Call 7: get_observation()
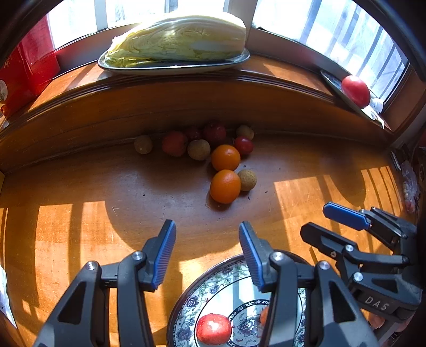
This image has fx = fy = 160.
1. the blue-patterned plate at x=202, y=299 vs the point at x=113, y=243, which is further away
point at x=113, y=243
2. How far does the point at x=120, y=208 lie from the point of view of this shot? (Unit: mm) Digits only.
165
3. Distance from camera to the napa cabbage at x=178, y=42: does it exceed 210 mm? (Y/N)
N
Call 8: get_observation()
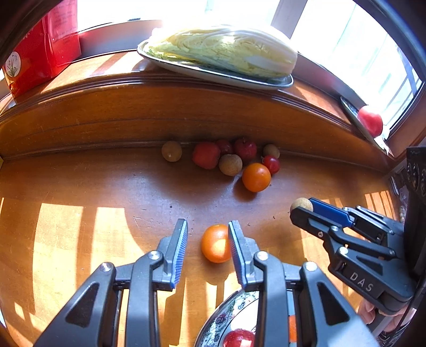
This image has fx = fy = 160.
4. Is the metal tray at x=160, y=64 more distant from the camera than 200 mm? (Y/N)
N
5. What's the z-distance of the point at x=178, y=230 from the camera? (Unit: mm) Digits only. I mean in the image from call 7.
163
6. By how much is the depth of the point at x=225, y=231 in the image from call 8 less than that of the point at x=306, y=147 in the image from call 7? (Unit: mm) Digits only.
102
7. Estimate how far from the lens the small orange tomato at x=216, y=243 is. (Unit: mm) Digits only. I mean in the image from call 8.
134
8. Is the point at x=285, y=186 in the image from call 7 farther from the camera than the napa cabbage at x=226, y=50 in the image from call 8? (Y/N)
Y
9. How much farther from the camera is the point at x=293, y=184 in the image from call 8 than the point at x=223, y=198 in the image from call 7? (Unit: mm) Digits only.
51
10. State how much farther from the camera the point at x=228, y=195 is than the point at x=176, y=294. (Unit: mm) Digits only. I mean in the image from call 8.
61
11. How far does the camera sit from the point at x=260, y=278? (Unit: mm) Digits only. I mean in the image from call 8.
66
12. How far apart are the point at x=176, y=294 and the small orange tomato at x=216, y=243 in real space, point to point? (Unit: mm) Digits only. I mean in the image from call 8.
64
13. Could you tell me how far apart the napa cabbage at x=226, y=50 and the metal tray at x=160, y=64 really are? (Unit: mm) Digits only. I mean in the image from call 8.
58
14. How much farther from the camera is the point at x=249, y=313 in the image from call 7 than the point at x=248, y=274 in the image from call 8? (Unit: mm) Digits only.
54
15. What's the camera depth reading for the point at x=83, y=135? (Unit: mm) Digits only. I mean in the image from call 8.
160
